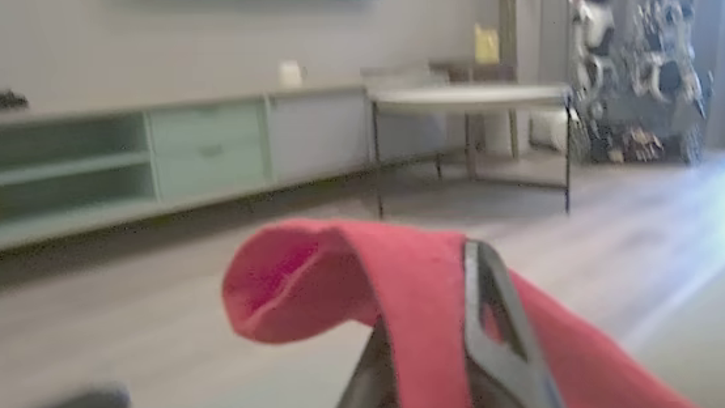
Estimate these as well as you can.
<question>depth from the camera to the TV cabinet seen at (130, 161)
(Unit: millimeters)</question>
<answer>2130 mm</answer>
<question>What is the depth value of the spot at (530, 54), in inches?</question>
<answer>152.1 in</answer>
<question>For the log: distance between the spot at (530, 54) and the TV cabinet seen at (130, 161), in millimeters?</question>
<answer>2586 mm</answer>
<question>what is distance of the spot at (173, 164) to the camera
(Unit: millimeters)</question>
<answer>2219 mm</answer>
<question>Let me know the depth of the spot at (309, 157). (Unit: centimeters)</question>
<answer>257.7 cm</answer>
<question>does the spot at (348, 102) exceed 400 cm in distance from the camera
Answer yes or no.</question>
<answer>no</answer>
